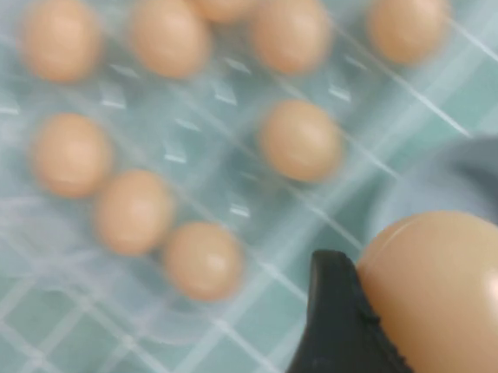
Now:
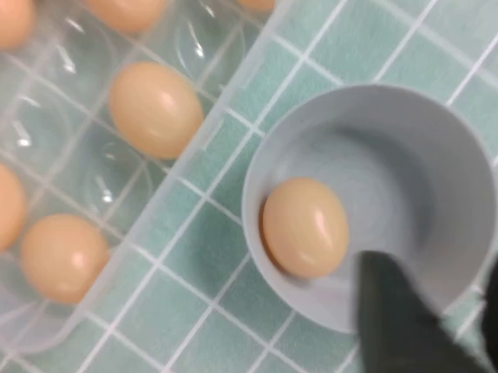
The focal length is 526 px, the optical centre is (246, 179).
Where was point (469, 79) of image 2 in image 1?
out of view
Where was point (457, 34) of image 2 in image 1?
out of view
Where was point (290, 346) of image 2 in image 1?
hidden
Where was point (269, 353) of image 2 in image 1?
hidden
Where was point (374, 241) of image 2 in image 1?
hidden
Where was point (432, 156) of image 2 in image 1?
out of view
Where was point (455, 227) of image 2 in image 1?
out of view
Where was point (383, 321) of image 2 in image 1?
on the gripper
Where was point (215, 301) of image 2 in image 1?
hidden
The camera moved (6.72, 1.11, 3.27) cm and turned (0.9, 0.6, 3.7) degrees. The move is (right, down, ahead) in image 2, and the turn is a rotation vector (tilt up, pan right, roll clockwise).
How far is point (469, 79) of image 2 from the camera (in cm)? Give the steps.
Match in image 1: out of view, so can't triangulate
Depth by eye ≈ 29.1 cm
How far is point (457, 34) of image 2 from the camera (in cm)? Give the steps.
Match in image 1: out of view, so can't triangulate
Depth by eye ≈ 29.2 cm
